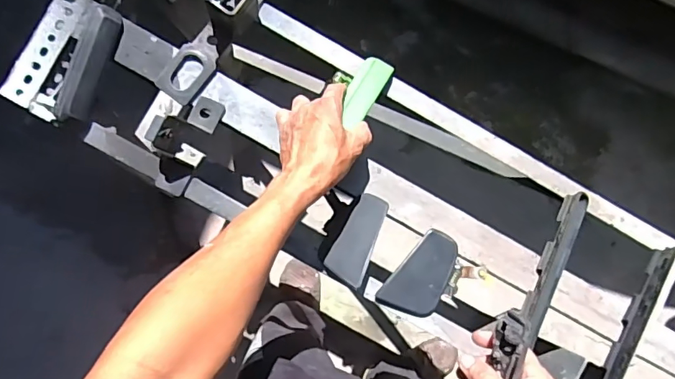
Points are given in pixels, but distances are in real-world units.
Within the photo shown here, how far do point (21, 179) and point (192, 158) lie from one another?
0.769 meters

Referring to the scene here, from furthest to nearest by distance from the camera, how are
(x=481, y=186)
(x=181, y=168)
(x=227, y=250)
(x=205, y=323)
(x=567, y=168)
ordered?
(x=567, y=168)
(x=481, y=186)
(x=181, y=168)
(x=227, y=250)
(x=205, y=323)

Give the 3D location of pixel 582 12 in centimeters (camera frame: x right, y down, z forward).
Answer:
(77.1, -55.8, 153.7)

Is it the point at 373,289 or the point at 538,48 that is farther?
the point at 538,48

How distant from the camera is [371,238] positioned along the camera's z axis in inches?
22.76

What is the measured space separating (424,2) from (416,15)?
50 mm

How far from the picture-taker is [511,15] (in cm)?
154.6

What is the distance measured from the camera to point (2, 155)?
1425 millimetres

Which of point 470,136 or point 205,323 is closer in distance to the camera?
point 205,323

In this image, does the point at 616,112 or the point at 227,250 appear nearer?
the point at 227,250

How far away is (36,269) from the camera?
1.433 meters

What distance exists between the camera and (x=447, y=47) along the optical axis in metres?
1.506

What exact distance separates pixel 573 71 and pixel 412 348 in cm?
100.6

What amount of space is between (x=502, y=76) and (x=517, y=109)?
11.4 centimetres

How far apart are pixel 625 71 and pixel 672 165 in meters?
0.329

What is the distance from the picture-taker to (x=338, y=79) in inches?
24.80

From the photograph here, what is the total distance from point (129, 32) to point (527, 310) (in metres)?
0.604

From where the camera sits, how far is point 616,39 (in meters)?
1.544

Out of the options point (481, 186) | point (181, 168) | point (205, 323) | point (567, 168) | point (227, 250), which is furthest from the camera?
point (567, 168)

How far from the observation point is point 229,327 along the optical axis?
39.7cm

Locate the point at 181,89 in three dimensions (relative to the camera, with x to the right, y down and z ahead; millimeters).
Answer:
(-192, -122, 599)

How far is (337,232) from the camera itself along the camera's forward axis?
23.87 inches

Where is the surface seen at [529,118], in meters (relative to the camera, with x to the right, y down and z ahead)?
(0.598, -0.220, 1.524)
